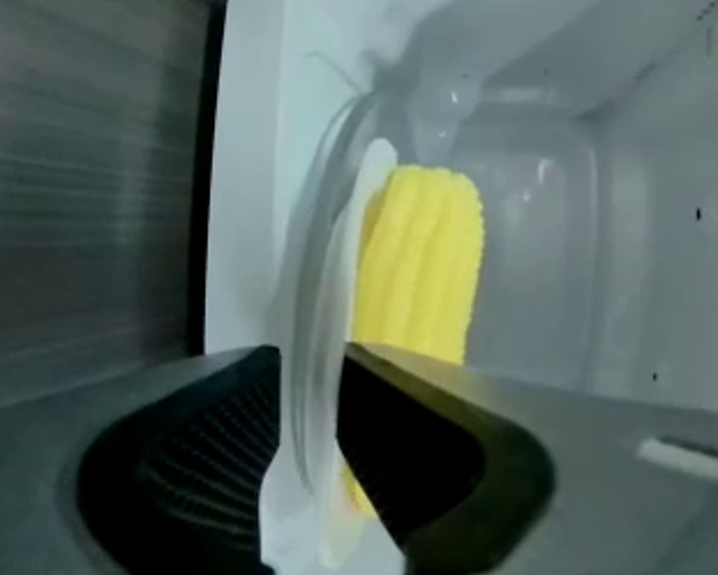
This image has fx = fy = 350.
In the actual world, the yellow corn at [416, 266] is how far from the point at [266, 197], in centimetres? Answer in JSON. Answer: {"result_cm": 6}
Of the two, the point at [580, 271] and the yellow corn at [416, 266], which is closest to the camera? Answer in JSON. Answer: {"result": "yellow corn at [416, 266]"}
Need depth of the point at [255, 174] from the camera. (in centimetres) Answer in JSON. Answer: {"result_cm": 11}
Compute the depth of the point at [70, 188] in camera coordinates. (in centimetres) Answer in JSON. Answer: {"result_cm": 8}
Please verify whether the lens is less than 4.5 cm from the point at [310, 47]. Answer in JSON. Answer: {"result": false}
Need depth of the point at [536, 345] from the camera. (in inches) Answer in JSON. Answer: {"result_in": 13}
